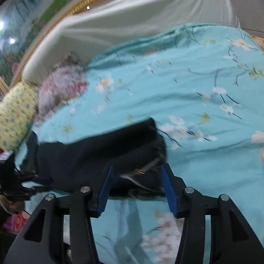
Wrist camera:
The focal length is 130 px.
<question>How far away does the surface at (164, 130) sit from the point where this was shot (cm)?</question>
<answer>19 centimetres</answer>
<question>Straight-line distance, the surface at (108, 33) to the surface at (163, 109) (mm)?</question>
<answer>503 millimetres</answer>
